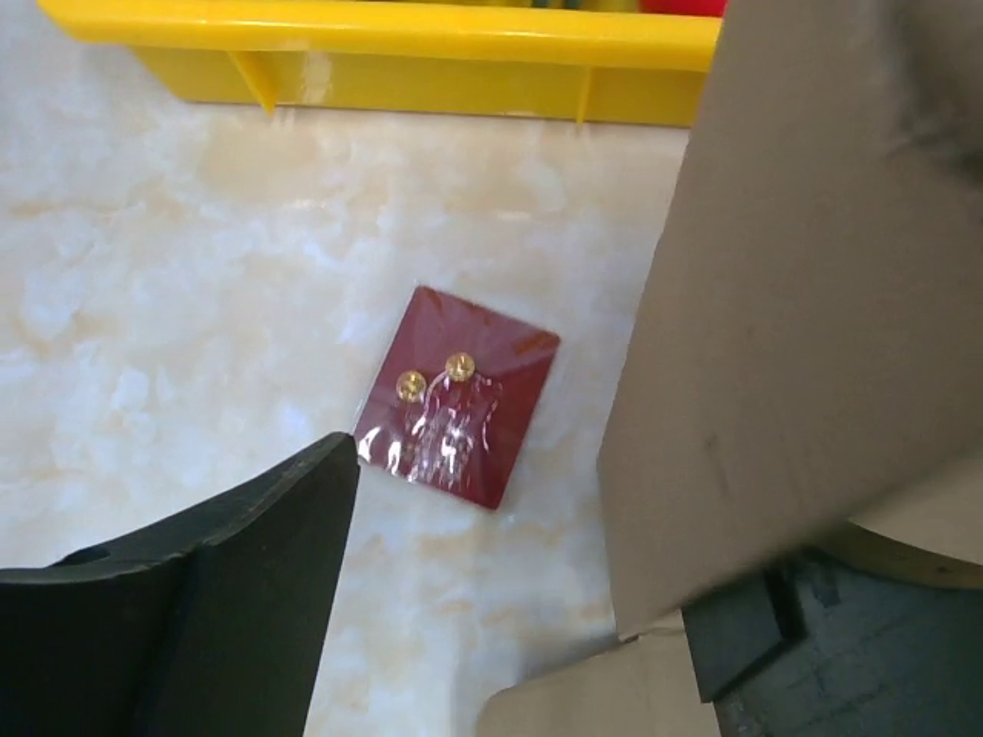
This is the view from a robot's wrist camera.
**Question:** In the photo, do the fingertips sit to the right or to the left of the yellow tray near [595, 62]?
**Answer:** left

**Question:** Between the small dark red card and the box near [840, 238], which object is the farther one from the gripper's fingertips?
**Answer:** box

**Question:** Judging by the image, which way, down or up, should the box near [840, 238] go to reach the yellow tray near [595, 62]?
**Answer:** up

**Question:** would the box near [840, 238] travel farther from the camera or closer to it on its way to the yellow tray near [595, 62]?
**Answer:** farther

